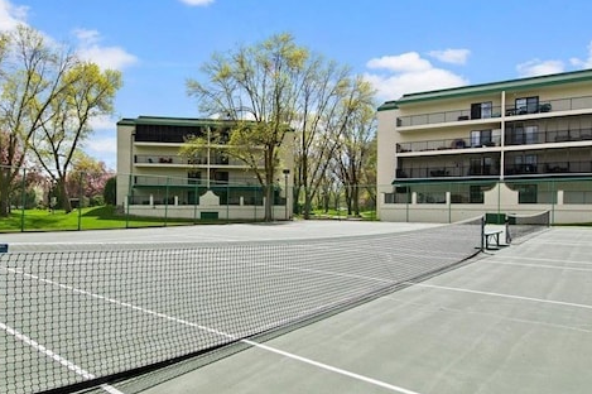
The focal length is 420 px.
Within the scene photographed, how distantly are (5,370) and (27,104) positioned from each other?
37.7m

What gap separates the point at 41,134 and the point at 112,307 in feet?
135

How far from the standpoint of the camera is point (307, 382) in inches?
155

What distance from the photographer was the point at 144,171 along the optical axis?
53.5 meters

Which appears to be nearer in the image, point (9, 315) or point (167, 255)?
point (9, 315)

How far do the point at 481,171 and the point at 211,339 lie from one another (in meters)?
46.4

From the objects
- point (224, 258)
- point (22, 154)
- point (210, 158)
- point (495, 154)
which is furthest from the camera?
point (210, 158)

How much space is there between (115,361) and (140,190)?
3875 centimetres

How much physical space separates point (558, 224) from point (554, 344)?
3855 cm

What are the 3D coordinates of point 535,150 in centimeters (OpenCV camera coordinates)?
(2379, -452, 4480)

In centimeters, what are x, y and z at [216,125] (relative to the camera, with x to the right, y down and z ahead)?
(-833, -738, 4364)

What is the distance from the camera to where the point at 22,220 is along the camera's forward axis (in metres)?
23.2

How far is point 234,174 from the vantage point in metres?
57.1

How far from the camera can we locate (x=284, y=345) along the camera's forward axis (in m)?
4.94

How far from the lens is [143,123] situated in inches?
2057

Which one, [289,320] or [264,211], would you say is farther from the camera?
[264,211]

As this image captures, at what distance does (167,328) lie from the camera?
5.33 meters

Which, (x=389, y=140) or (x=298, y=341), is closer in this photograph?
(x=298, y=341)

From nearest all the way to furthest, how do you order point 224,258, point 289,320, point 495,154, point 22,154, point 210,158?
point 289,320, point 224,258, point 22,154, point 495,154, point 210,158

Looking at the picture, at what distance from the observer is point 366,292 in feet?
26.9

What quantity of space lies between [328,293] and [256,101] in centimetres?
3682

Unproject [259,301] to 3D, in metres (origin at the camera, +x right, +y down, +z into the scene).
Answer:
(-0.64, 1.79, 7.12)

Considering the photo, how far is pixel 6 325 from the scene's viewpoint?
514cm
